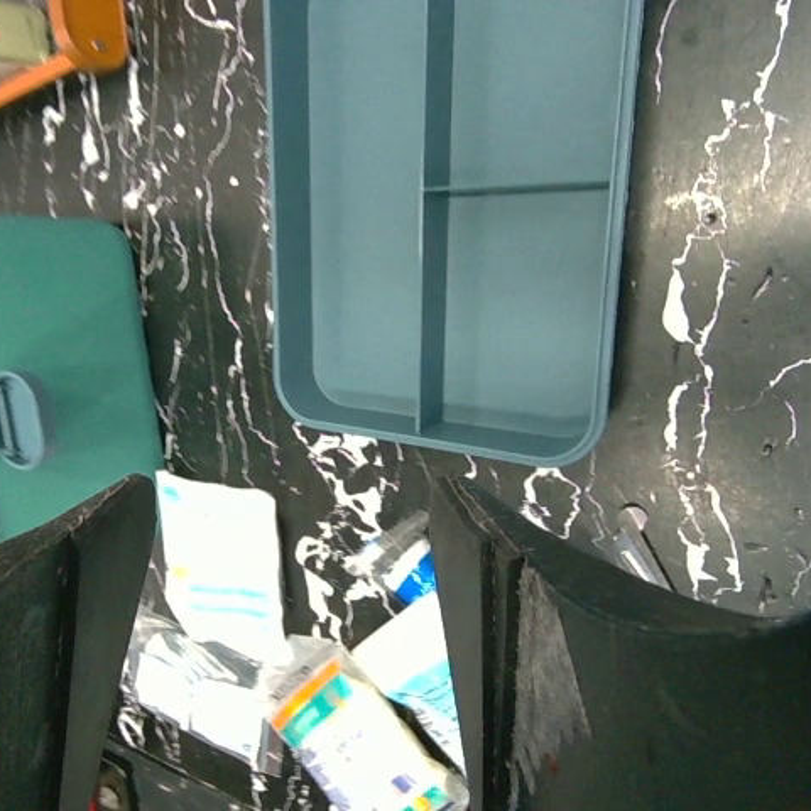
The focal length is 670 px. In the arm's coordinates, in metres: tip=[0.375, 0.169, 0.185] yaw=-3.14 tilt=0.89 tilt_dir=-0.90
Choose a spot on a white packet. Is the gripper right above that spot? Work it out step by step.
White packet: pixel (218, 531)
Spot straight below the gripper: (536, 382)
Error right in the image ≈ -0.175 m
Error up in the image ≈ -0.108 m
Image right, in the arm's axes = (cos(yaw), sin(yaw)) = (cos(-3.14), sin(-3.14)) = (-1.000, -0.002)
Image up, in the arm's axes = (-sin(yaw), cos(yaw)) = (0.002, -1.000)
Move = error right × image right + error up × image up = -0.175 × (-1.000, -0.002) + (-0.108) × (0.002, -1.000) = (0.175, 0.108) m
Target = tip + move = (0.375, 0.169) + (0.175, 0.108) = (0.550, 0.277) m
Length of the move = √(0.175² + 0.108²) = 0.206 m
Lined up (within 0.02 m)? 0.206 ≥ 0.02, so no
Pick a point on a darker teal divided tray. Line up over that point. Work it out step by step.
Darker teal divided tray: pixel (451, 134)
Spot straight below the gripper: (536, 382)
Error right in the image ≈ -0.043 m
Error up in the image ≈ 0.102 m
Image right, in the arm's axes = (cos(yaw), sin(yaw)) = (cos(-3.14), sin(-3.14)) = (-1.000, -0.002)
Image up, in the arm's axes = (-sin(yaw), cos(yaw)) = (0.002, -1.000)
Move = error right × image right + error up × image up = -0.043 × (-1.000, -0.002) + 0.102 × (0.002, -1.000) = (0.043, -0.102) m
Target = tip + move = (0.375, 0.169) + (0.043, -0.102) = (0.418, 0.067) m
Length of the move = √(0.043² + (-0.102)²) = 0.111 m
Lined up to begin with (within 0.02 m)? 0.111 ≥ 0.02, so no
